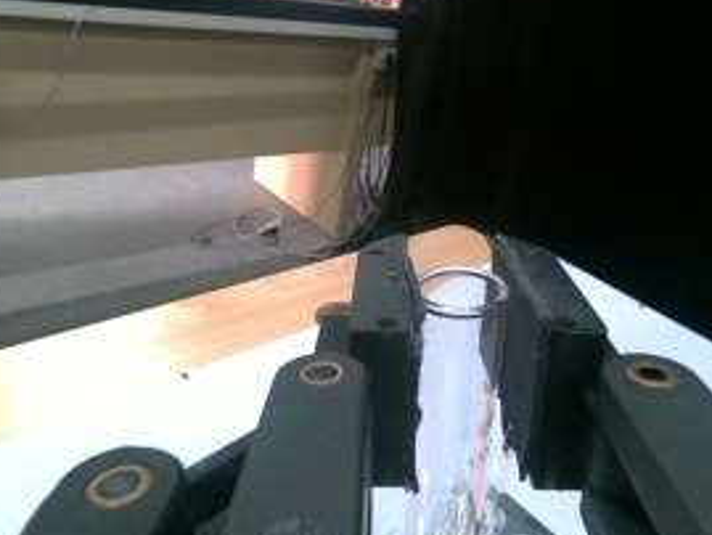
the point at 549,165 distance to camera (feet)	4.3
the point at 11,112 distance to camera (feet)	4.3
the point at 575,162 distance to camera (feet)	4.1
the point at 14,141 distance to camera (feet)	4.4
the point at 125,123 distance to camera (feet)	4.8
the point at 565,300 distance to camera (feet)	0.3
the point at 88,91 camera distance (feet)	4.5
the point at 14,141 ↔ the point at 565,300 distance (feet)	4.9
